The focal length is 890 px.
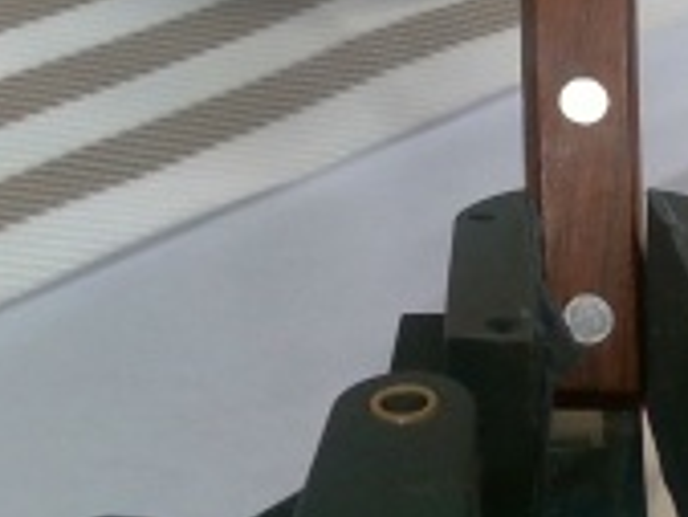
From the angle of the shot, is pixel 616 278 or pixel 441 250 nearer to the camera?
pixel 616 278

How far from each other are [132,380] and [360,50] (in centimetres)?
8.3

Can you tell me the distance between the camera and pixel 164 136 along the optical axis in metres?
0.188

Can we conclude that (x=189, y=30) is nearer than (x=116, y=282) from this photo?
No

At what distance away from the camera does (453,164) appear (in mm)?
184

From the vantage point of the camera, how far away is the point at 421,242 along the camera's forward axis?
0.176m

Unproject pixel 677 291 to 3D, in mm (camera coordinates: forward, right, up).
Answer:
(83, 33, -3)

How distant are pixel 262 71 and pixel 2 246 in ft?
0.202

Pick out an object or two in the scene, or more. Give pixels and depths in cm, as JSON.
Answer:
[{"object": "wooden handle", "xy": [576, 75], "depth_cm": 9.5}]

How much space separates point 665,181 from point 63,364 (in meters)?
0.123

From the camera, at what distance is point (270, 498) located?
6.20 inches

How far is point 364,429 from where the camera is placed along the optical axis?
0.229 ft

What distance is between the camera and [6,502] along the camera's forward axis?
160mm

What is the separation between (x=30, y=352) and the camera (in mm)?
171

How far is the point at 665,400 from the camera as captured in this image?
0.282 feet

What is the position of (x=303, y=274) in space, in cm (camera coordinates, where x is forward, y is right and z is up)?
(17.5, -0.7, -0.3)

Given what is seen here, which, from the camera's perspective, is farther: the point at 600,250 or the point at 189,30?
the point at 189,30

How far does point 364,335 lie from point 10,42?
98mm
